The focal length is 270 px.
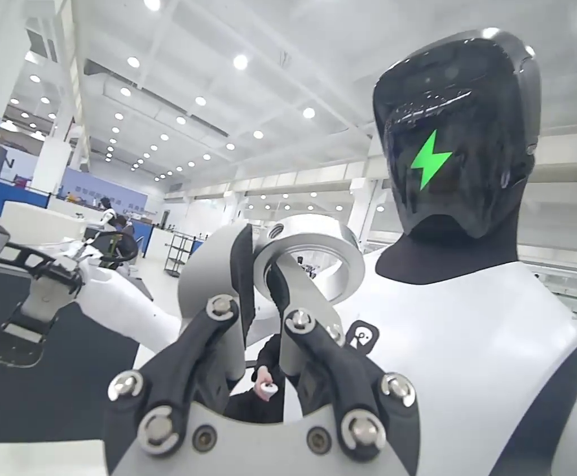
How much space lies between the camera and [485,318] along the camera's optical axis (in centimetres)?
23.6

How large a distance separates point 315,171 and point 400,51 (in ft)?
11.298

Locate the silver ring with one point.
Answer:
(326, 263)

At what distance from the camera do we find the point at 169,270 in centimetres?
570.9

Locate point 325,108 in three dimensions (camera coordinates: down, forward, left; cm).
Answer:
(-232.3, 499.2, -66.4)

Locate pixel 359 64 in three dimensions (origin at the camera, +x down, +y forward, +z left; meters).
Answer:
(-2.464, 3.953, -1.004)

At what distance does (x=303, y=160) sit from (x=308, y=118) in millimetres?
1446

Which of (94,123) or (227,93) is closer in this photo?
(227,93)

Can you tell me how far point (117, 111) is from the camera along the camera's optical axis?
267.76 inches

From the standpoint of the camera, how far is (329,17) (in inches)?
134.14

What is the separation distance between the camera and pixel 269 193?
770.5 cm

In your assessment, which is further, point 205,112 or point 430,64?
point 205,112

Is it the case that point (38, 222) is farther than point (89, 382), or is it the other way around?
point (89, 382)

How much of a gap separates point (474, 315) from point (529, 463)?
0.119 metres

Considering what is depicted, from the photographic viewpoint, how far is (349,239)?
4.84 inches

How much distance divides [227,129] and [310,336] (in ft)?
23.549

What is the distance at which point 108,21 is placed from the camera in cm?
430.9

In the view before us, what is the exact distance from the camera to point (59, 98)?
6.011 meters
